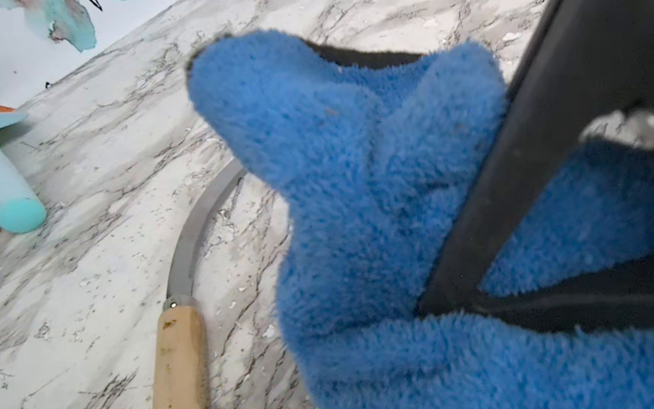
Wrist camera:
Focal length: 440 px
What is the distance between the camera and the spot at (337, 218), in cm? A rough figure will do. ~9 cm.
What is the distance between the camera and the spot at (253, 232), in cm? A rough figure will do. ~30 cm.
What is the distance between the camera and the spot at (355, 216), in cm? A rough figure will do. ~9 cm.
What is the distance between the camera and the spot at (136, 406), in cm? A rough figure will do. ~25 cm.
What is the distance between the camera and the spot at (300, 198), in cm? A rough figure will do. ~9 cm.
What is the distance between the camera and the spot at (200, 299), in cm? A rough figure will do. ~28 cm.
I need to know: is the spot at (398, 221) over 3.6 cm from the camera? Yep.
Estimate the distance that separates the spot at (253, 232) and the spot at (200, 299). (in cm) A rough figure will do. ~5 cm.
